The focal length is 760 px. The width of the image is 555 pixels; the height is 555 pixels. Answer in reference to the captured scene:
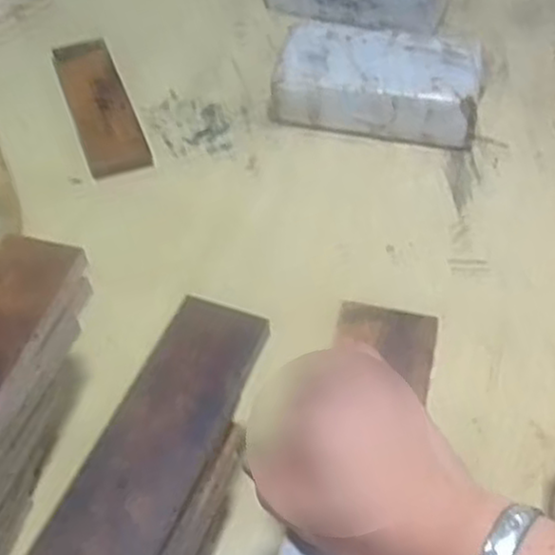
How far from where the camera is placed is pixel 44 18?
3.300 feet

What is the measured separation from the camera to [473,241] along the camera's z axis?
73.7 centimetres

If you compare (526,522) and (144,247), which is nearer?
(526,522)

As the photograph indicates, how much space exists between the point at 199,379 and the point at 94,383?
19.6 centimetres

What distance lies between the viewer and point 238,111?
856 mm

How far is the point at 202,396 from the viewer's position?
45.4 cm

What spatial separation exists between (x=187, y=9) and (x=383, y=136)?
0.36m

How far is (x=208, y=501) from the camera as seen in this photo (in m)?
0.47

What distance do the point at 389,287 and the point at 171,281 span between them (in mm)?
201

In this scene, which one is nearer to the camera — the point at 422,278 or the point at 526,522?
the point at 526,522

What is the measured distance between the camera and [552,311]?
26.64 inches

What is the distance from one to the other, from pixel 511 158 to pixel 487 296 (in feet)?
0.63

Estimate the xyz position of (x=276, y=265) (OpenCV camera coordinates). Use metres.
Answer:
(-0.001, -0.010, 0.733)

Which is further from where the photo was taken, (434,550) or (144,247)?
(144,247)

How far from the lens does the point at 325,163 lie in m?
0.81

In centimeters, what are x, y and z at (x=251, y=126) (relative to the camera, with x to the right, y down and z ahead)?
(-2.8, -15.9, 84.3)

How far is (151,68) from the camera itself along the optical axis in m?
0.92

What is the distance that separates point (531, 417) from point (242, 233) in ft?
1.06

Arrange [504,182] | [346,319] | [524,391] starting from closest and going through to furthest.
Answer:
[346,319] → [524,391] → [504,182]

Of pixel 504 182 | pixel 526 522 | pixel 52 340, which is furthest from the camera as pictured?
pixel 504 182

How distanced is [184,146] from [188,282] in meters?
0.18

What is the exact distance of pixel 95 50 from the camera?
3.008ft

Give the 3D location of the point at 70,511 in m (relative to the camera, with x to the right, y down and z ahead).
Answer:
(-0.112, 0.126, 0.401)
